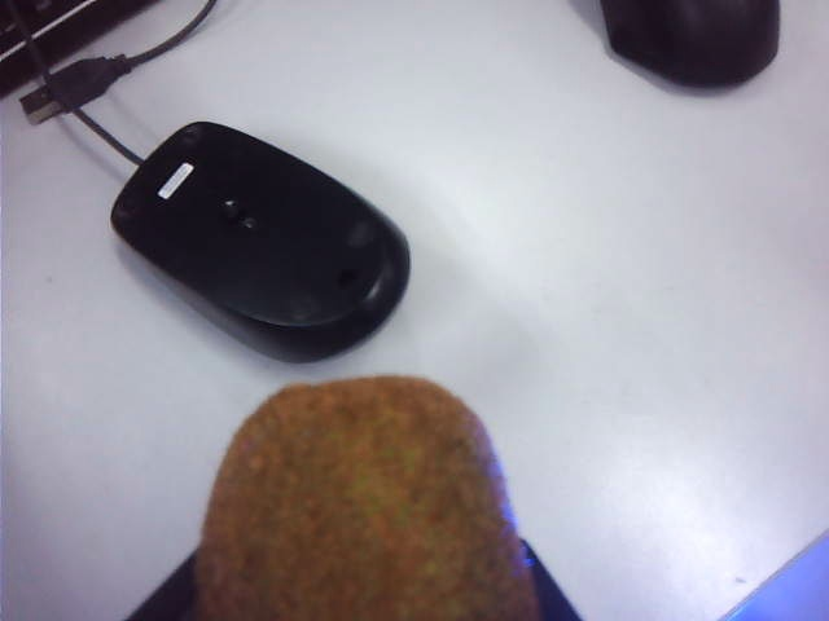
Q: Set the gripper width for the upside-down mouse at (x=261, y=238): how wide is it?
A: 0.051 m
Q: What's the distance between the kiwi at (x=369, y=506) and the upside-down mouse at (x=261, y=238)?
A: About 0.116 m.
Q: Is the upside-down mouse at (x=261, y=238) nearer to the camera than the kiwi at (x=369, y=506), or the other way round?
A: I'd say the kiwi.
